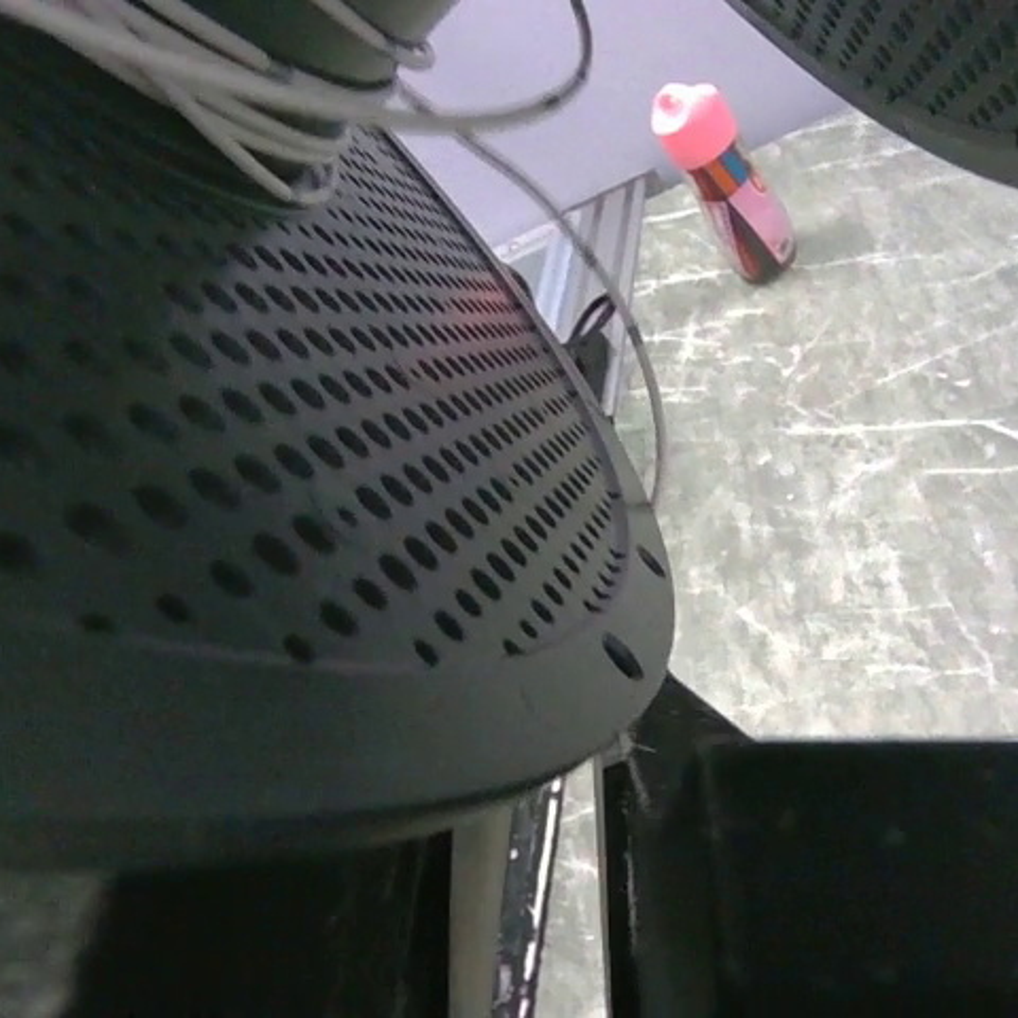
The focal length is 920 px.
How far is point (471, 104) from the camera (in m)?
0.739
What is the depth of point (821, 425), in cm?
49.7
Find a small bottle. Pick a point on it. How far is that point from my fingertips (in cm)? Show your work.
Where the fingertips would meet: pixel (557, 620), depth ≈ 14.9 cm
Small bottle: pixel (692, 117), depth ≈ 52.3 cm
Forward = object depth - fingertip depth = 52.3 - 14.9 = 37.4 cm
Right of the fingertips ≈ 6.2 cm
Down from the fingertips ≈ -23.9 cm
Total distance = sqrt(forward^2 + right^2 + down^2) = sqrt(37.4^2 + 6.2^2 + (-23.9)^2) = 44.8 cm
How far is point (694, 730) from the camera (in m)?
0.089
